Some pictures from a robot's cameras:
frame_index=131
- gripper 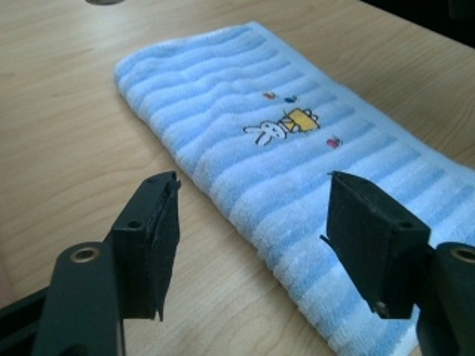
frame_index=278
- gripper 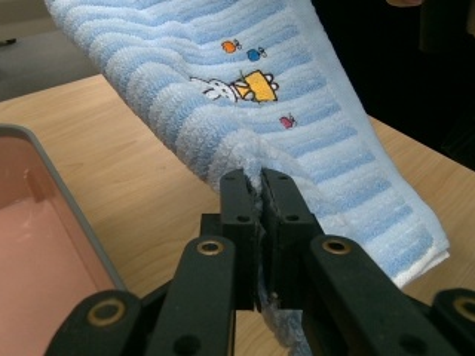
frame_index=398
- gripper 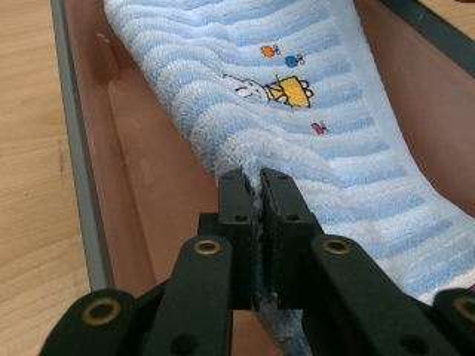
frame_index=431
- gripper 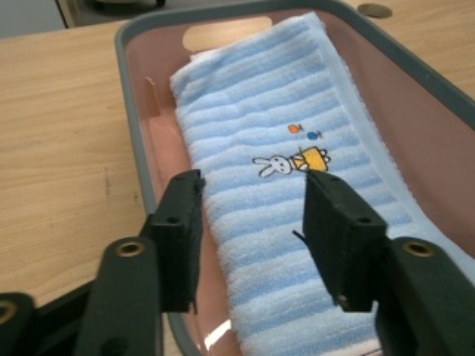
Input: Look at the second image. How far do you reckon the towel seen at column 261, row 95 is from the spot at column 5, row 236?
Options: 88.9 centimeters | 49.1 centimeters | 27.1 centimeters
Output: 27.1 centimeters
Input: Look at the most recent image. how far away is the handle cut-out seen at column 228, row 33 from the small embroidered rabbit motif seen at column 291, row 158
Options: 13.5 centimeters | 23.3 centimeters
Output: 13.5 centimeters
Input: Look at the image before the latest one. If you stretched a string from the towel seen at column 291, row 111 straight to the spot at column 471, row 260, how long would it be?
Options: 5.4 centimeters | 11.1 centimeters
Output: 11.1 centimeters
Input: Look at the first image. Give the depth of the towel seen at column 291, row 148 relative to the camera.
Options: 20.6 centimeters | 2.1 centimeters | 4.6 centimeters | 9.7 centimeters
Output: 20.6 centimeters
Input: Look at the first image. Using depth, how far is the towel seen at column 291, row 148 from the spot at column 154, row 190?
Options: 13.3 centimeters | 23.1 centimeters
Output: 13.3 centimeters
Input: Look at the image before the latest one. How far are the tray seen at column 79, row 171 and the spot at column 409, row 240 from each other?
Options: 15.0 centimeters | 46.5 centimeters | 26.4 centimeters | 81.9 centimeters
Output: 15.0 centimeters
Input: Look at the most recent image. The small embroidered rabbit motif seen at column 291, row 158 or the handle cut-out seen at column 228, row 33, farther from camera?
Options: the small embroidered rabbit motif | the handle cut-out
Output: the handle cut-out
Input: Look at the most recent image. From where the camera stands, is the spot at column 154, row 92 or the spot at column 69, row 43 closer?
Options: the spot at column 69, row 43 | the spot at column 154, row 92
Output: the spot at column 154, row 92
